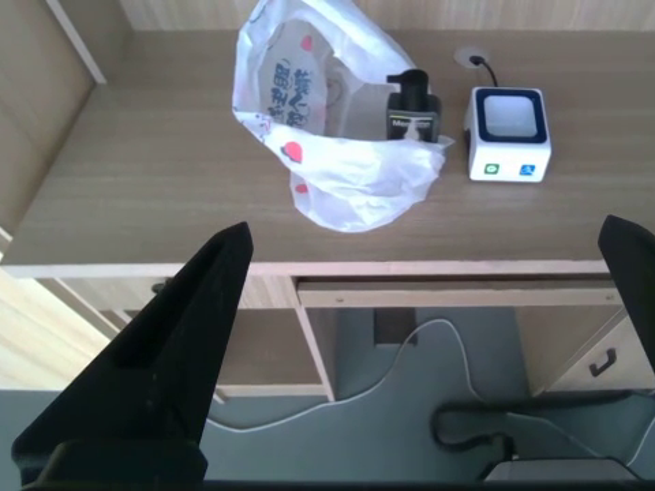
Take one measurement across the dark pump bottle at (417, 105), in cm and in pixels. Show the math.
True size ≈ 6.0 cm
Edge pixels: (388, 105), (440, 105)
Size in the image = 440 - 388 = 52 px
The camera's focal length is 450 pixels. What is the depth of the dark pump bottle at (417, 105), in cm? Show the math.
Distance from the camera = focal length · true size / size in the image = 450 · 6.0 / 52 = 51.9 cm
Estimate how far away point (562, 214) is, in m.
0.57
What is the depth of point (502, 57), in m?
0.75
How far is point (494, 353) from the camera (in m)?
1.21
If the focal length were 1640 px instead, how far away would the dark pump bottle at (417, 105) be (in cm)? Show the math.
Distance from the camera = focal length · true size / size in the image = 1640 · 6.0 / 52 = 189.2 cm
